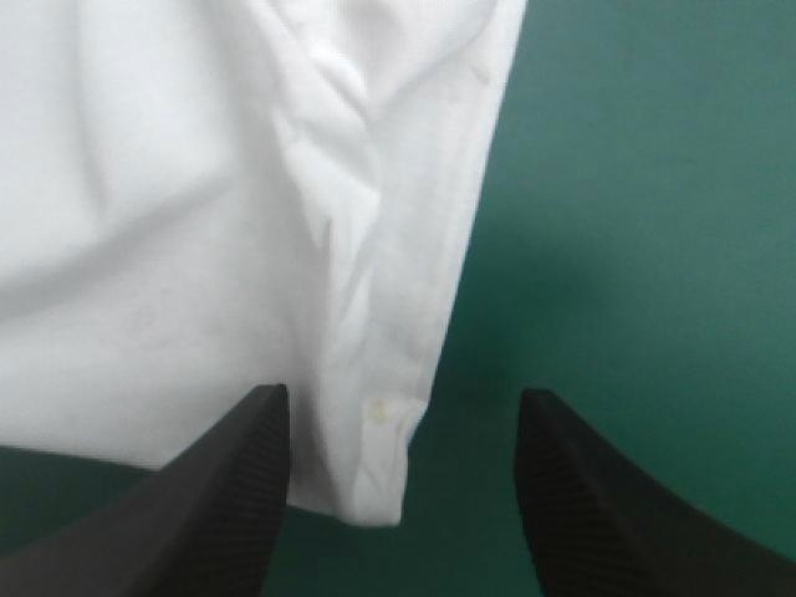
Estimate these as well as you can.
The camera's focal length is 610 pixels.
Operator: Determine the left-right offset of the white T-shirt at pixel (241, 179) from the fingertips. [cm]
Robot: 3.3 cm left, approximately.
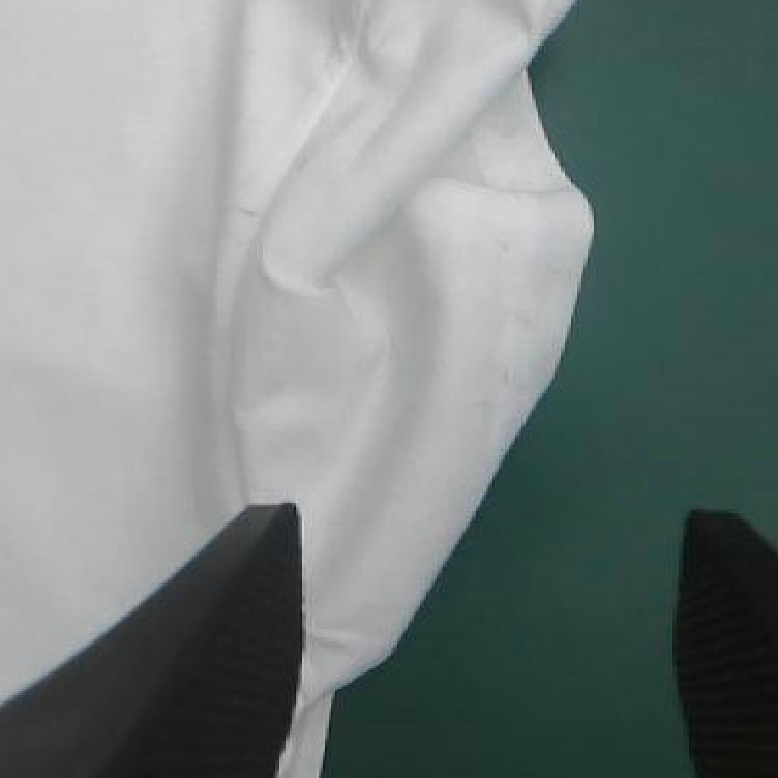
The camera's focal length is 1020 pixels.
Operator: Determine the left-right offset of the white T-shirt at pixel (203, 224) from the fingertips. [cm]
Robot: 7.8 cm left, approximately.
